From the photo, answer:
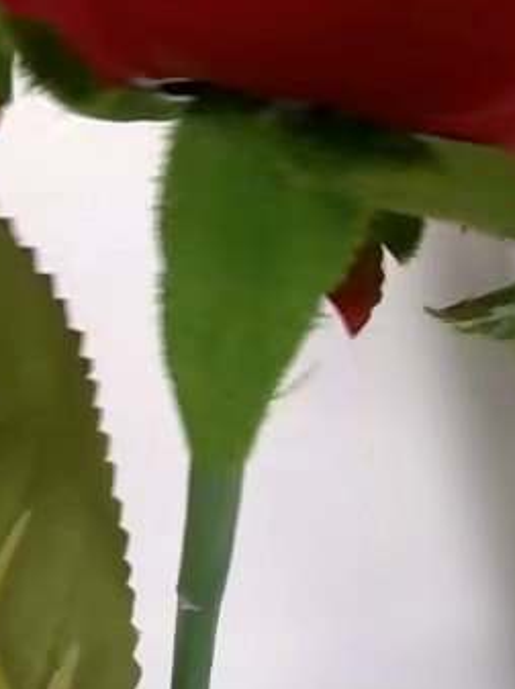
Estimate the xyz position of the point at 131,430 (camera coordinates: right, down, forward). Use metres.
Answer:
(-0.040, 0.027, 0.252)

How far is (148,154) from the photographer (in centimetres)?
24.4

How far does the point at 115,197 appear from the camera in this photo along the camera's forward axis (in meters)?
0.24

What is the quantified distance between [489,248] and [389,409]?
6.3 cm

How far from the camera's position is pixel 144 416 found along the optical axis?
252mm

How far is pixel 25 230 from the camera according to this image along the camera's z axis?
0.779 ft

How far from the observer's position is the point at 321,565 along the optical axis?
0.893 ft

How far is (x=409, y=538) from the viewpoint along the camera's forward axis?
27.9cm

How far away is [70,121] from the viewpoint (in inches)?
9.36

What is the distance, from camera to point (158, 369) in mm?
253

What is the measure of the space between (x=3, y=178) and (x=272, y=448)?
120 millimetres

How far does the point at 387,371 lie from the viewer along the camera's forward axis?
27.0 cm

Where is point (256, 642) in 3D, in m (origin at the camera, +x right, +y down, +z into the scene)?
(-0.001, 0.100, 0.269)

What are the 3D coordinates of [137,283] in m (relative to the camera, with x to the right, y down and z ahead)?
(-0.037, -0.019, 0.247)
